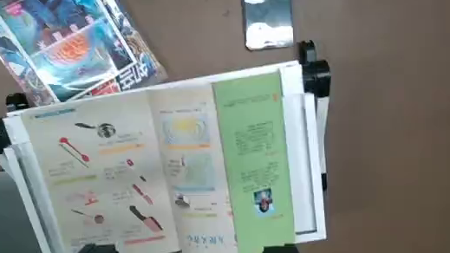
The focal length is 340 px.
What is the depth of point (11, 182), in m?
0.590
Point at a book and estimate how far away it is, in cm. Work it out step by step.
Position in the image: (159, 170)
Endpoints: (49, 198), (287, 160)
Span in pixels = sqrt((287 - 49)^2 + (198 - 160)^2) = 241 px
Physical span ≈ 33.2 cm
Depth = focal length * physical span / span in pixels = 340 * 33.2 / 241 = 46.8 cm
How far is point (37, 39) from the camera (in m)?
0.496
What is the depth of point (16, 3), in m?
0.480
